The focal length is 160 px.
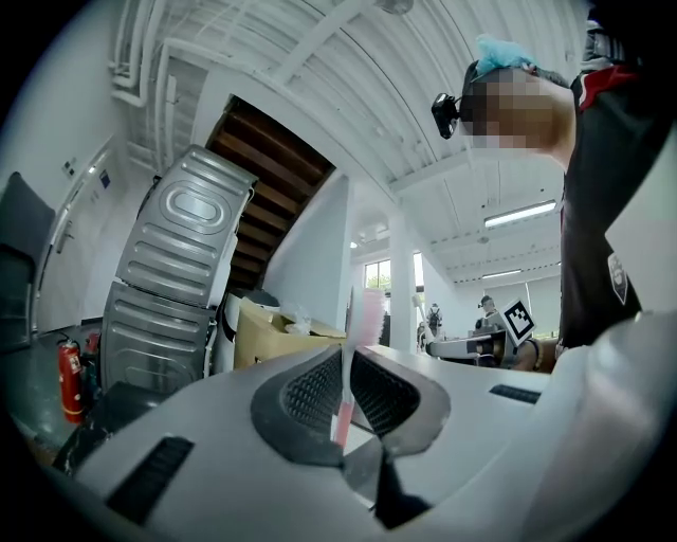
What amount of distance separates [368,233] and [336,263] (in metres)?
2.151

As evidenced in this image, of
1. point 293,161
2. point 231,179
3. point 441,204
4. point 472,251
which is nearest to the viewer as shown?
point 231,179

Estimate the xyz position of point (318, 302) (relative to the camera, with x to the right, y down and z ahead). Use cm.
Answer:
(-18.7, 29.2, 134.3)

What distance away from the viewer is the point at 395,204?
1917 millimetres

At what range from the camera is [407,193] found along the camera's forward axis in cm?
181.6

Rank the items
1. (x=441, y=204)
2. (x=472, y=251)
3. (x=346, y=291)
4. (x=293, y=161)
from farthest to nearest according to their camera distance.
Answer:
(x=472, y=251) > (x=441, y=204) > (x=293, y=161) > (x=346, y=291)

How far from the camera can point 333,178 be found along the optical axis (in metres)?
1.781

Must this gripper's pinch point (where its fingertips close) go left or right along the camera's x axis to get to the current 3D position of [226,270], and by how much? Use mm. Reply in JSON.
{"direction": "left", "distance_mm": 632}

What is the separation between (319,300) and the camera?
1346mm

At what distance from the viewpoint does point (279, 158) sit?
142.6 centimetres

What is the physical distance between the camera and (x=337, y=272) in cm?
129.0

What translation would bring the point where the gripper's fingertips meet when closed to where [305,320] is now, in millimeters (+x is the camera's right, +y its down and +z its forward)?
(-205, 235, 739)

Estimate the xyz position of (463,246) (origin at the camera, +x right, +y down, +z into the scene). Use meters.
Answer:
(2.421, -0.436, 2.681)

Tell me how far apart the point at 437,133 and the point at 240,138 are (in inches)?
77.35

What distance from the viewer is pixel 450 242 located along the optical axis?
9.515 ft

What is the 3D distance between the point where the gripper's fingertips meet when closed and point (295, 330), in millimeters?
740

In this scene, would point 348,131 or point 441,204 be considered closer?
point 348,131

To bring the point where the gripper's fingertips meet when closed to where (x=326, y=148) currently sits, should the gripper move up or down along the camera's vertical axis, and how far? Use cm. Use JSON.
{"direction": "up", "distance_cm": 119.1}

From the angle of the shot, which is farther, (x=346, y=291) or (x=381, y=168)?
(x=381, y=168)

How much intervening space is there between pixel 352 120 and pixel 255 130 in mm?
924

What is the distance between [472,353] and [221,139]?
6.767ft

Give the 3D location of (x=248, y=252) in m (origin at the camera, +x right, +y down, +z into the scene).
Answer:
(-1.261, -0.215, 1.994)

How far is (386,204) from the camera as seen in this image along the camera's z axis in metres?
1.936

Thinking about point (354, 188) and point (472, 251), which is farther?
point (472, 251)

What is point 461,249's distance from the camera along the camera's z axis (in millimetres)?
2884

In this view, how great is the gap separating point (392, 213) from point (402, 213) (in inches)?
5.11

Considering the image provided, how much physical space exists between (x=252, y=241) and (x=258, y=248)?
129mm
